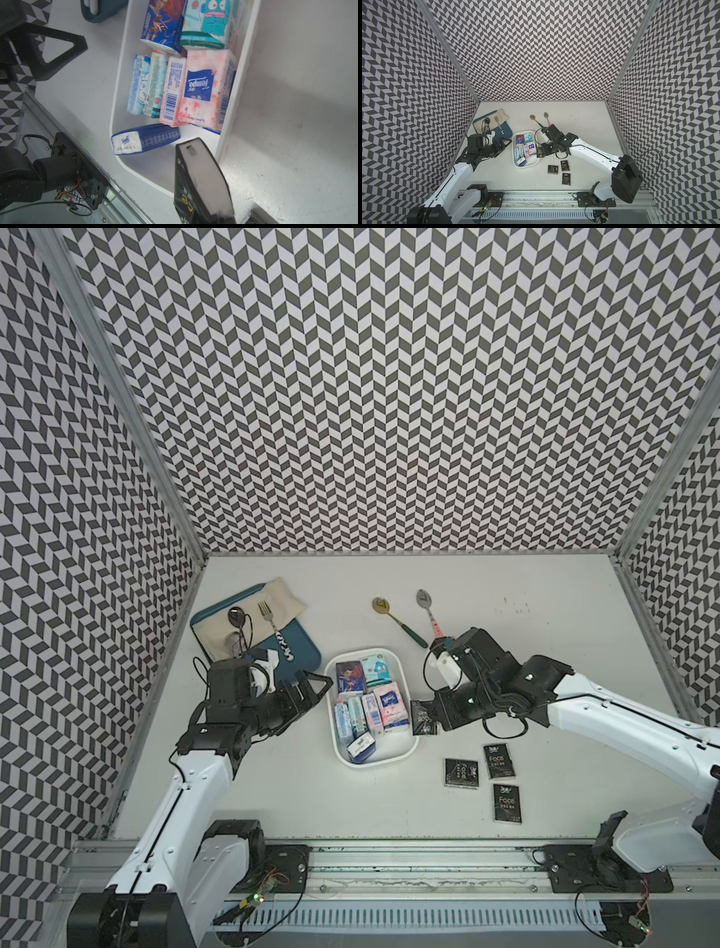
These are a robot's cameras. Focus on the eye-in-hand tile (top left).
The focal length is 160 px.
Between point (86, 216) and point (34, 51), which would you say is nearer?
point (34, 51)

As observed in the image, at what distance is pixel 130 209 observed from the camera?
0.962ft

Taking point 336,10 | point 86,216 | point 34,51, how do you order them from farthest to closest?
point 86,216 → point 34,51 → point 336,10

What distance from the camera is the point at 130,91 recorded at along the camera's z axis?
0.221 metres

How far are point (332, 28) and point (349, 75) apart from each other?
0.158 ft

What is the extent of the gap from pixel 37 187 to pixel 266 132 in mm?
387

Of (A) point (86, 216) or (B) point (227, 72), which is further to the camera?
(A) point (86, 216)

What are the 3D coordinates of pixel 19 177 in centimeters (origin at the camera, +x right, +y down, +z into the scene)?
(-25.9, 10.1, 29.0)

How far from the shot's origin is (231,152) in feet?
0.660

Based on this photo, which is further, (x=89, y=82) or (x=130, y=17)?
(x=89, y=82)

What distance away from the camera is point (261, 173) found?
18.2cm

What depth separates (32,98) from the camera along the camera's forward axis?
0.493 metres

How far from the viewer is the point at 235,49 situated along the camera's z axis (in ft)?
0.543

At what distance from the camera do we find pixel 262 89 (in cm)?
18.3

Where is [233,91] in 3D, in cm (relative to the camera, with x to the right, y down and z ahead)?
(5.0, -1.7, 13.8)

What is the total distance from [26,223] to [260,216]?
63.7cm

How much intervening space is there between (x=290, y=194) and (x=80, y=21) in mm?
481

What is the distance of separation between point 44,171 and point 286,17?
1.473ft

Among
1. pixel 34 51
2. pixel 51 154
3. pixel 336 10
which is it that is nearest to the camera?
pixel 336 10

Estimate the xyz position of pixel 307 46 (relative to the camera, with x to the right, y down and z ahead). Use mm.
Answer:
(140, -66, 161)

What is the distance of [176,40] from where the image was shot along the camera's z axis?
18.5 centimetres

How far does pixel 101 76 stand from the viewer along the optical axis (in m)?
0.342

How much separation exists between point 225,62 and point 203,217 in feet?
0.399
